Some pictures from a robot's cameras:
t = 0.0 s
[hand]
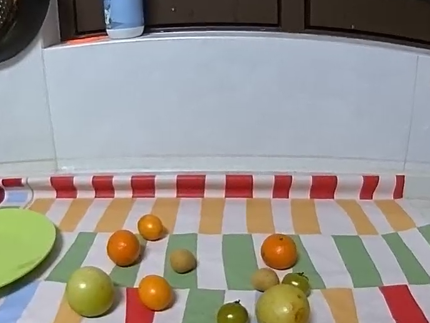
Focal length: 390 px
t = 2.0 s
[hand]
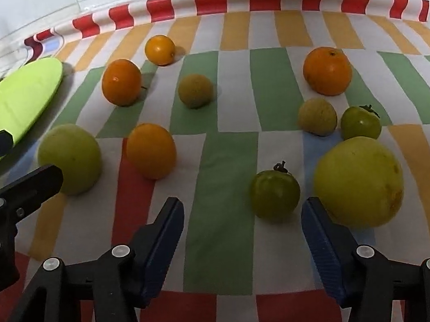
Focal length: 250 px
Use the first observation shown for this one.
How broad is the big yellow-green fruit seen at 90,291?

I'd put it at 0.052 metres.

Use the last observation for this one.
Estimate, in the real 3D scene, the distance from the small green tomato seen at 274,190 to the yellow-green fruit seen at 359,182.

Close to 0.043 metres.

